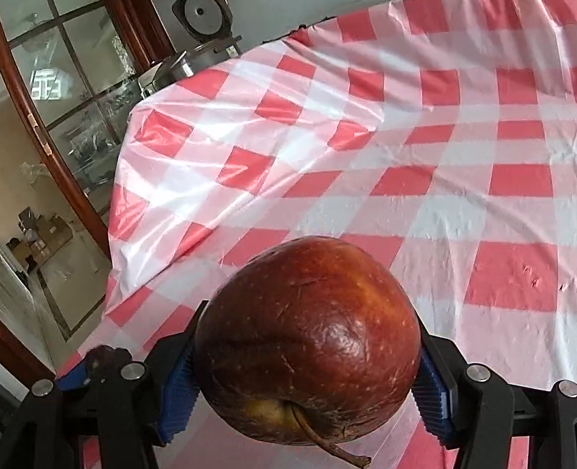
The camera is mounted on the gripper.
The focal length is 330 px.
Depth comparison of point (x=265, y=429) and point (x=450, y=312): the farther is point (x=450, y=312).
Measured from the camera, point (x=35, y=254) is 2872 millimetres away.
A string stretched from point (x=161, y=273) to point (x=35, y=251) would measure 3688 millimetres.
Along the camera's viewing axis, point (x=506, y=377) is 120 millimetres out.
